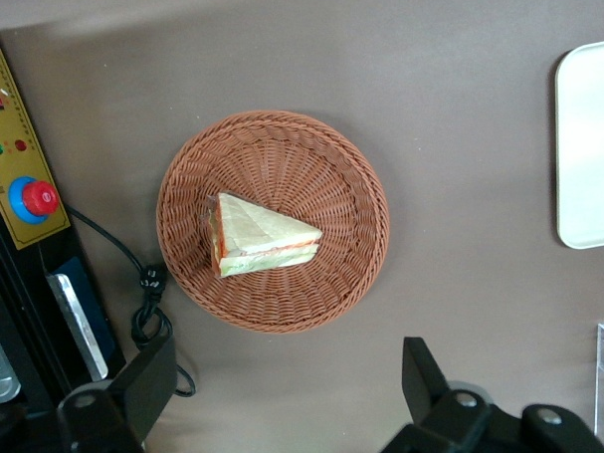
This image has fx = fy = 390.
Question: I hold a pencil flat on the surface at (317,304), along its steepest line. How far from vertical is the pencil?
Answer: 32°.

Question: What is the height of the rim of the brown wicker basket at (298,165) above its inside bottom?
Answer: 4.3 centimetres.

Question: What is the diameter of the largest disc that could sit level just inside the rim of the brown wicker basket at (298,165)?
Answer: 27.3 centimetres.

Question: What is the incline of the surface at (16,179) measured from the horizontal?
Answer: 85°.

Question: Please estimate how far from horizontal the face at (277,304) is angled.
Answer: 54°.

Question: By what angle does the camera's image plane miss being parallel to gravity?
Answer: 72°.

